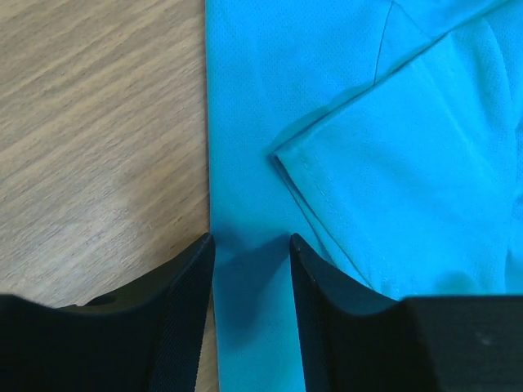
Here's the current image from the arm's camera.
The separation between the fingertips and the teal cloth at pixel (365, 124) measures 8.1 cm.
